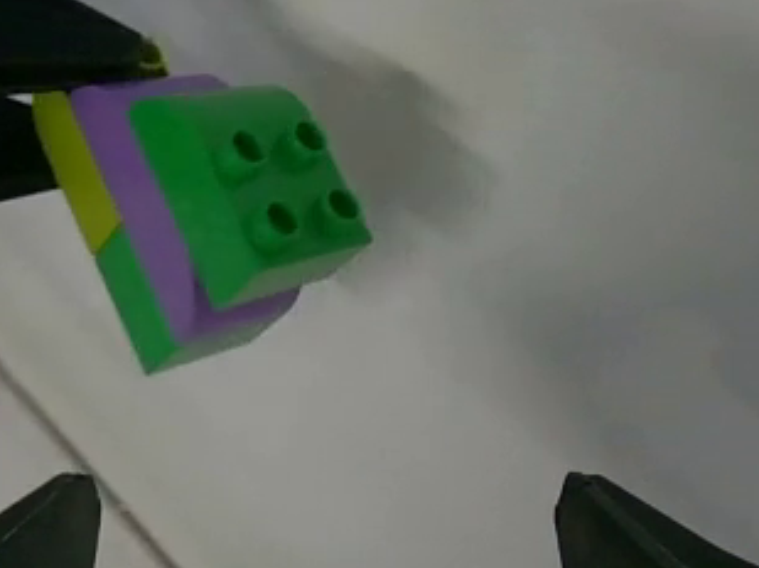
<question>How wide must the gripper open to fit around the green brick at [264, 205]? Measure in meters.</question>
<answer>I'd estimate 0.033 meters.</answer>
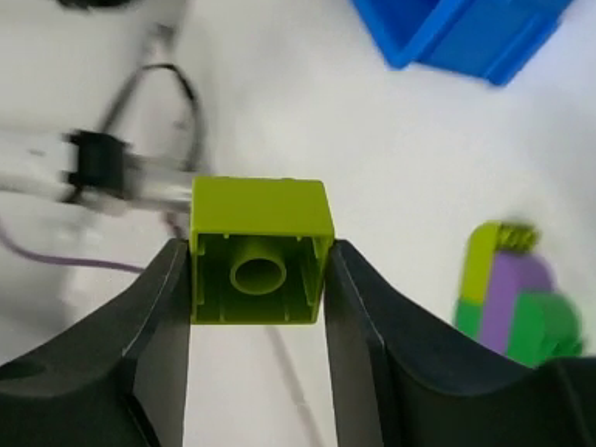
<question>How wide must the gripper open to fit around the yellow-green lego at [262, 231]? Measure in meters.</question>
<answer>I'd estimate 0.031 meters.</answer>
